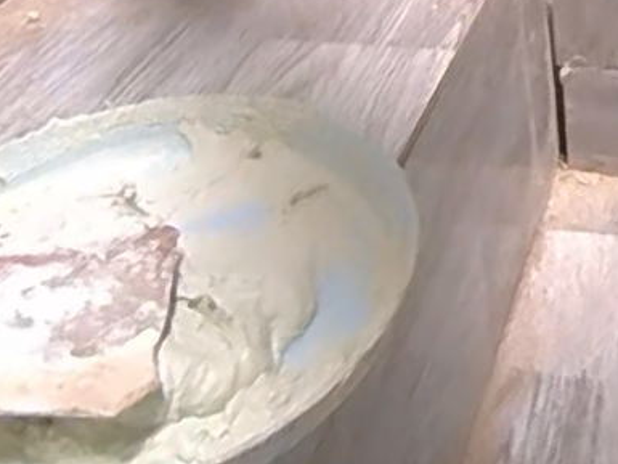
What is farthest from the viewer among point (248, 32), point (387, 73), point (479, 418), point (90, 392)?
point (479, 418)

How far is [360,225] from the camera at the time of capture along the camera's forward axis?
0.342m

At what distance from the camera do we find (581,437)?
508mm

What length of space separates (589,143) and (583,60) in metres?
0.062

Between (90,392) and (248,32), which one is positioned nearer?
(90,392)

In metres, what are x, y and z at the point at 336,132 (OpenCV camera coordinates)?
(0.011, -0.039, 0.395)

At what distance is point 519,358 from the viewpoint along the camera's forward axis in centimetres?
55.8

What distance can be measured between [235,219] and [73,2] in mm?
236

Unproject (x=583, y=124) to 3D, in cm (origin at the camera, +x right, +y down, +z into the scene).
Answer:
(18.0, -7.0, 64.1)

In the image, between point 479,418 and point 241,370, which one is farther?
point 479,418

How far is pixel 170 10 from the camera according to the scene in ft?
1.701

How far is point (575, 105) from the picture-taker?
0.636 m

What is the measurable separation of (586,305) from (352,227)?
28.2 cm

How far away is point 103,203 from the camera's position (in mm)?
341

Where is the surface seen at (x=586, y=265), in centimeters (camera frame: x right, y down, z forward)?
(16.9, 2.1, 60.2)

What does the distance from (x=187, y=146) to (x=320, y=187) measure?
6.5 centimetres

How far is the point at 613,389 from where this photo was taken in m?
0.527

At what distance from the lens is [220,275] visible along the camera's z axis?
1.072ft

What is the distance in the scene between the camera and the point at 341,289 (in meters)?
0.320

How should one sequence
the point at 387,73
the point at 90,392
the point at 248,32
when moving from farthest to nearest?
1. the point at 248,32
2. the point at 387,73
3. the point at 90,392

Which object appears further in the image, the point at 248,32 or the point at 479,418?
the point at 479,418

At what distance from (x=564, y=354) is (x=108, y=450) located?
333 mm

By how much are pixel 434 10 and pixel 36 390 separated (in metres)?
0.277
